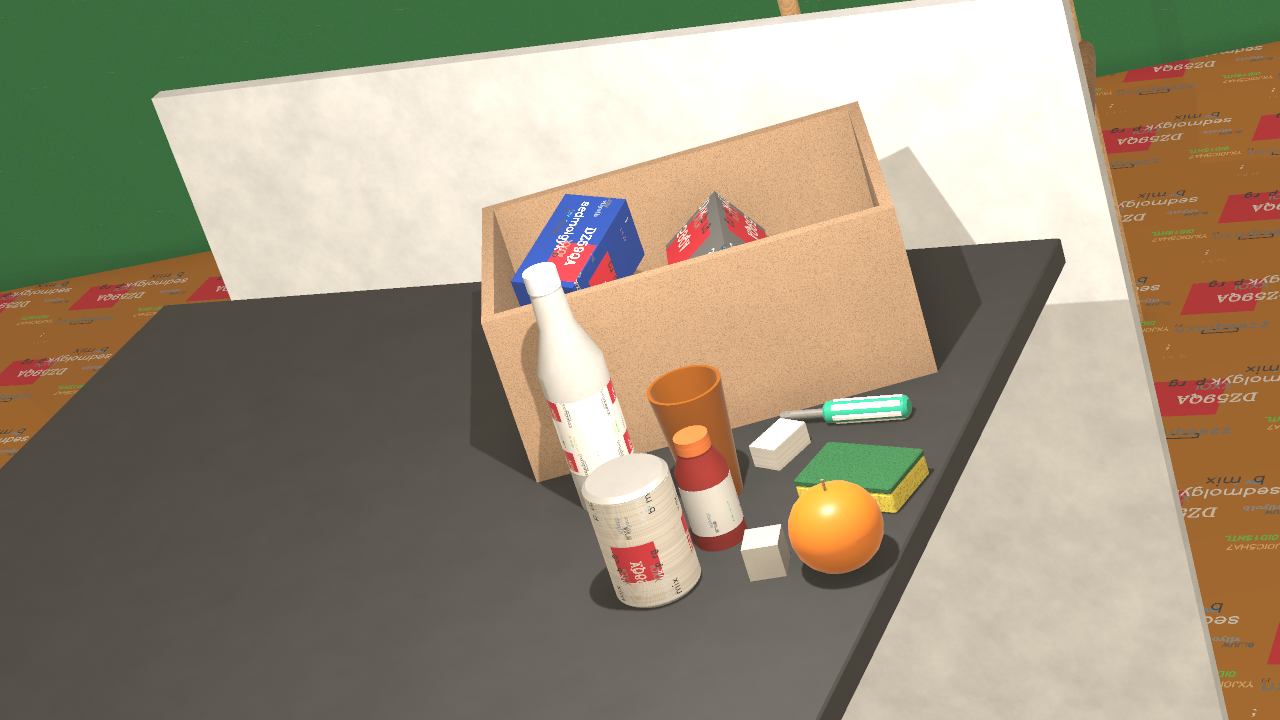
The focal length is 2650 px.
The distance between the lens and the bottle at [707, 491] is 221 cm.
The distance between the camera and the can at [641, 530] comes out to 215 cm.
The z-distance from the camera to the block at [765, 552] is 217 cm.
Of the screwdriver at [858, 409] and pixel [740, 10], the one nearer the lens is the screwdriver at [858, 409].
